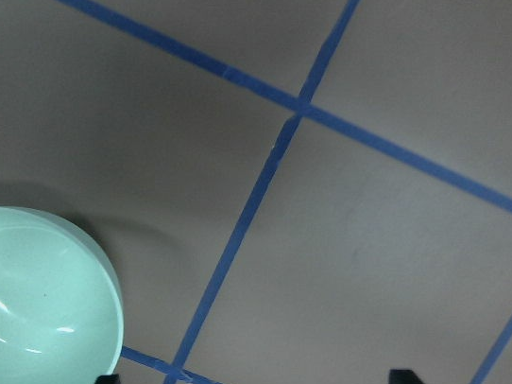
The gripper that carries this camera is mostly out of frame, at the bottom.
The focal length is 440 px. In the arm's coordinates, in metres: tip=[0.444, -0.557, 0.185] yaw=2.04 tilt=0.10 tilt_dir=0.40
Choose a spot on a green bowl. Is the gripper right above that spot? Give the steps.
Green bowl: pixel (8, 313)
Going straight down, the gripper lands at: (236, 250)
Offset right in the picture ≈ -0.176 m
Offset up in the picture ≈ -0.043 m
Picture right, in the arm's axes = (cos(yaw), sin(yaw)) = (cos(2.04), sin(2.04)) = (-0.452, 0.892)
Picture up, in the arm's axes = (-sin(yaw), cos(yaw)) = (-0.892, -0.452)
Move = offset right × picture right + offset up × picture up = -0.176 × (-0.452, 0.892) + (-0.043) × (-0.892, -0.452) = (0.118, -0.138) m
New position = tip + move = (0.444, -0.557) + (0.118, -0.138) = (0.562, -0.695) m
Length of the move = √(0.118² + (-0.138)²) = 0.182 m
Lined up (within 0.02 m)? 0.182 ≥ 0.02, so no
